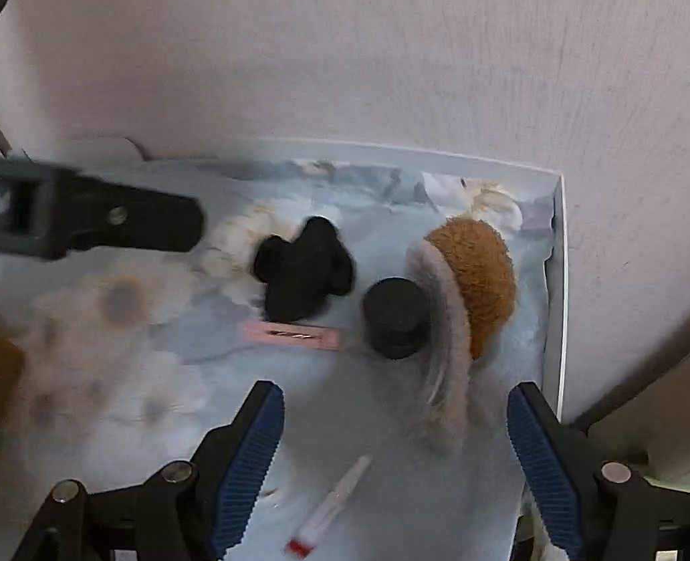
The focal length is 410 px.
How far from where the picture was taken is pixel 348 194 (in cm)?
28.6

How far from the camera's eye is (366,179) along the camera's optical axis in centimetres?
28.2

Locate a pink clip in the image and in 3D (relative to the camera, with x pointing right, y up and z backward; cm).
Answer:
[293,335], at (-2.9, -3.0, -22.3)

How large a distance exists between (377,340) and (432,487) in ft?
0.246

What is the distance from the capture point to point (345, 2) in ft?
0.603

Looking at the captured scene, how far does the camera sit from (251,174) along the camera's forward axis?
0.326m

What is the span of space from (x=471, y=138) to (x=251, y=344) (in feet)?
0.571

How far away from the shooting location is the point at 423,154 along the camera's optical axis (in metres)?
0.251

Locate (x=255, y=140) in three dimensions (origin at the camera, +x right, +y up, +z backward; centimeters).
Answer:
(-7.1, 10.7, -30.1)

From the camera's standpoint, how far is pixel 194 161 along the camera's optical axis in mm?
352

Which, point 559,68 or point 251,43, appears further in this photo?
point 251,43

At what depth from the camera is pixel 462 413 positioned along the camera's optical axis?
178 millimetres

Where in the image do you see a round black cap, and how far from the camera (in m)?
(394, 319), 0.184 m

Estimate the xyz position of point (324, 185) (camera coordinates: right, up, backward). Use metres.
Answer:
(-0.015, 0.069, -0.294)

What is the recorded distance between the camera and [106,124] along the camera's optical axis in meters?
0.353

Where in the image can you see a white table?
[553,297]

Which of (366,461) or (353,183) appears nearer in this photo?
(366,461)

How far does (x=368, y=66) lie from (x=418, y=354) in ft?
0.531

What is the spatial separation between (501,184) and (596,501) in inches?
8.48

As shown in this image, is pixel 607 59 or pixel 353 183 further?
pixel 353 183
